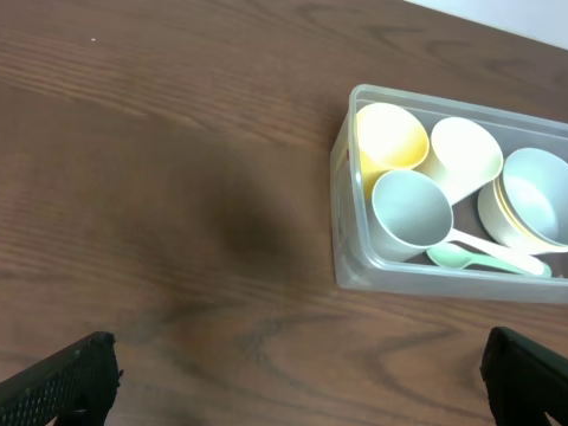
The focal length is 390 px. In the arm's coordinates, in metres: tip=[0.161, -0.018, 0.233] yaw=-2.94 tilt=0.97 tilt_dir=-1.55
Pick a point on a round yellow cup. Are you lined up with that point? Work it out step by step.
Round yellow cup: at (391, 131)
Spot straight below the gripper: (212, 395)
Error right in the image ≈ 0.150 m
Error up in the image ≈ 0.245 m
Image right, in the arm's axes = (cos(yaw), sin(yaw)) = (cos(-2.94), sin(-2.94)) = (-0.980, -0.200)
Image up, in the arm's axes = (-sin(yaw), cos(yaw)) = (0.200, -0.980)
Move = error right · image right + error up · image up = 0.150 · (-0.980, -0.200) + 0.245 · (0.200, -0.980) = (-0.098, -0.270) m
Goal = tip + move = (0.161, -0.018) + (-0.098, -0.270) = (0.063, -0.288) m
Distance to move = √((-0.098)² + (-0.270)²) = 0.287 m
Lined up (within 0.02 m)? 0.287 ≥ 0.02, so no
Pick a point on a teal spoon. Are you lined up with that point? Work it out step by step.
Teal spoon: at (449, 256)
Spot straight below the gripper: (212, 395)
Error right in the image ≈ 0.235 m
Error up in the image ≈ 0.139 m
Image right, in the arm's axes = (cos(yaw), sin(yaw)) = (cos(-2.94), sin(-2.94)) = (-0.980, -0.200)
Image up, in the arm's axes = (-sin(yaw), cos(yaw)) = (0.200, -0.980)
Move = error right · image right + error up · image up = 0.235 · (-0.980, -0.200) + 0.139 · (0.200, -0.980) = (-0.202, -0.183) m
Goal = tip + move = (0.161, -0.018) + (-0.202, -0.183) = (-0.041, -0.201) m
Distance to move = √((-0.202)² + (-0.183)²) = 0.273 m
Lined up (within 0.02 m)? 0.273 ≥ 0.02, so no
